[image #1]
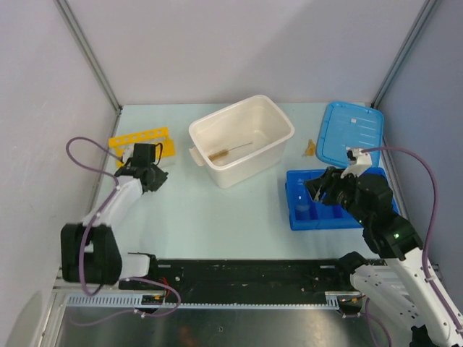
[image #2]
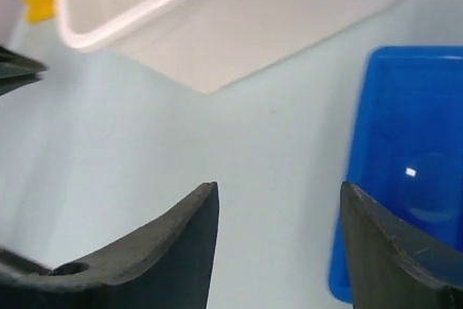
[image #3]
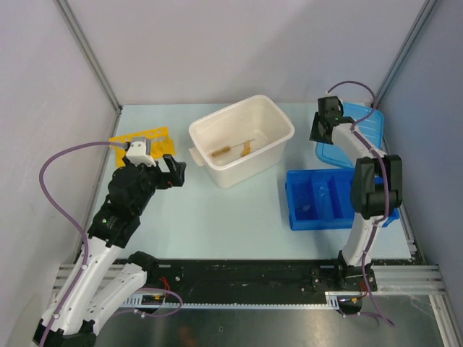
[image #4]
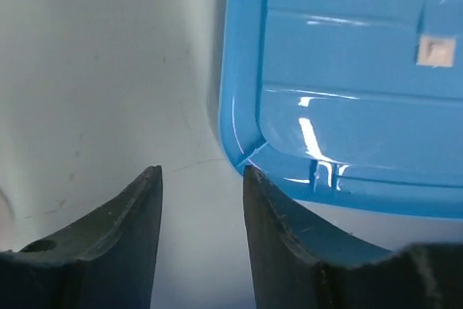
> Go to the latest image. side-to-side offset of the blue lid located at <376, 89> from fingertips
Should be 10.3 cm right.
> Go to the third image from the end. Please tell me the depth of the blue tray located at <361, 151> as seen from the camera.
Roughly 32.0 cm.
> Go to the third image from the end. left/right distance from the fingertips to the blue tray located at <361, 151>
Roughly 6.3 cm right for the blue tray located at <361, 151>.
